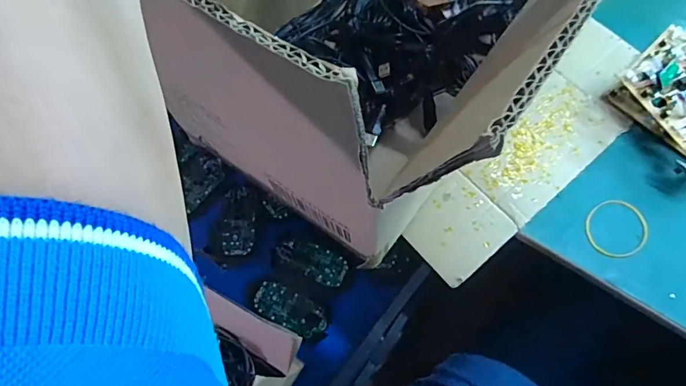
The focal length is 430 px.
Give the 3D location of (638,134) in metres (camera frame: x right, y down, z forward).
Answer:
(0.314, -0.062, 0.461)

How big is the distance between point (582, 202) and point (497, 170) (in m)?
0.088

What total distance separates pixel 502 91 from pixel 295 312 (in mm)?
372

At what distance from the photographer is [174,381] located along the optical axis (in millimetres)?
76

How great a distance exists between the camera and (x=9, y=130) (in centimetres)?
6.9

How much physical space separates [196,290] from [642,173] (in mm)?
491

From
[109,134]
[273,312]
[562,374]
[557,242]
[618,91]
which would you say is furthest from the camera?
[562,374]

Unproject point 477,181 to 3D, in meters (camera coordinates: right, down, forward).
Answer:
(0.138, -0.012, 0.446)

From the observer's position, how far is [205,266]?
0.595 metres

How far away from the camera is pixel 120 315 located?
6.9 cm

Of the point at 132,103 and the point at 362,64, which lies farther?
the point at 362,64

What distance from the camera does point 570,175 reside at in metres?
0.443

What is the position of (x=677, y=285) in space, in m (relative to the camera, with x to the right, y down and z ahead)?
(0.312, 0.086, 0.404)

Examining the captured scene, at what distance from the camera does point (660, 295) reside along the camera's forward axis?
40.2 cm

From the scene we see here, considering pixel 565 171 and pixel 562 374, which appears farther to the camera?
pixel 562 374

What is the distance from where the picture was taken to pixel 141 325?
0.072 m

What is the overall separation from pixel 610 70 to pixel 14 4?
55.3 centimetres

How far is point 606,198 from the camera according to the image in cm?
43.6

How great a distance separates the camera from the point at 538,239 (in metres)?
0.425

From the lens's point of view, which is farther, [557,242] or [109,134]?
[557,242]

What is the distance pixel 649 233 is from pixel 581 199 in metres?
0.067

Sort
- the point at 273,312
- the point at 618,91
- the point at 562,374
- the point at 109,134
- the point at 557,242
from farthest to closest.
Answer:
the point at 562,374 → the point at 273,312 → the point at 618,91 → the point at 557,242 → the point at 109,134

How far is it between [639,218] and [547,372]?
1.503 ft
